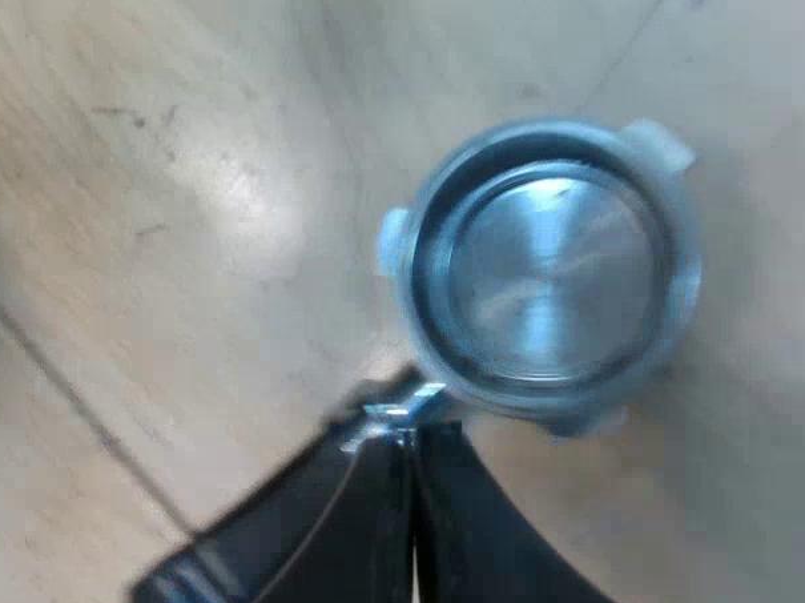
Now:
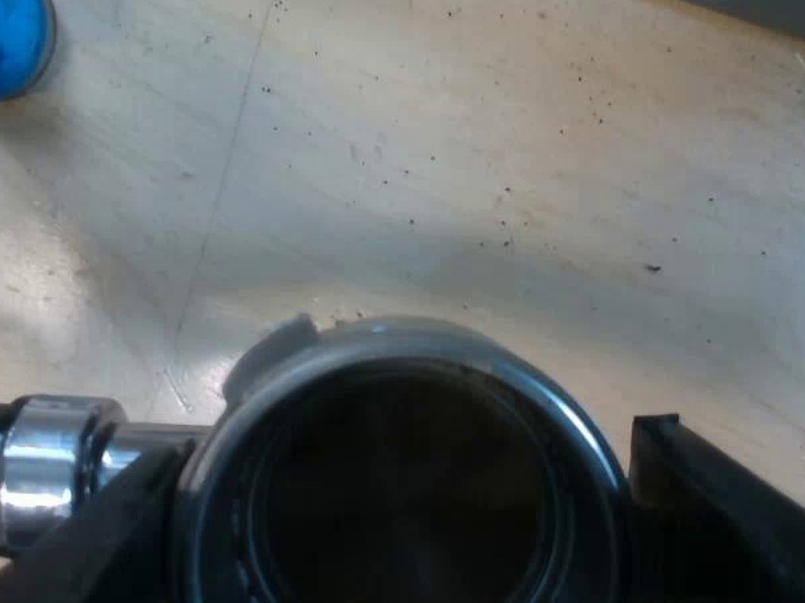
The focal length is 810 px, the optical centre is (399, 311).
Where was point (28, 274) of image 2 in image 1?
[258, 155]
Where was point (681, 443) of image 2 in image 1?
on the gripper
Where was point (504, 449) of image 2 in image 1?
moved
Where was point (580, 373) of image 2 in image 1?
out of view
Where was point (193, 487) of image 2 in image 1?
moved
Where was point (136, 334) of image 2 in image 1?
[363, 279]
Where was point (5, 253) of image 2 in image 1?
[240, 119]
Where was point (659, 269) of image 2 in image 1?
out of view
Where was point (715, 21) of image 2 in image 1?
out of view
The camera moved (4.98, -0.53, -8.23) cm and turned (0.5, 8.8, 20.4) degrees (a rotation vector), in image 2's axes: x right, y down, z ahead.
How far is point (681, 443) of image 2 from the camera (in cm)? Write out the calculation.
Match in image 1: it moves with the camera, so can't triangulate
Depth by eye ≈ 10.0 cm
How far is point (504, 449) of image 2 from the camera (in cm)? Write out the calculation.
Match in image 1: it moved, so can't triangulate
Depth by eye ≈ 12.0 cm
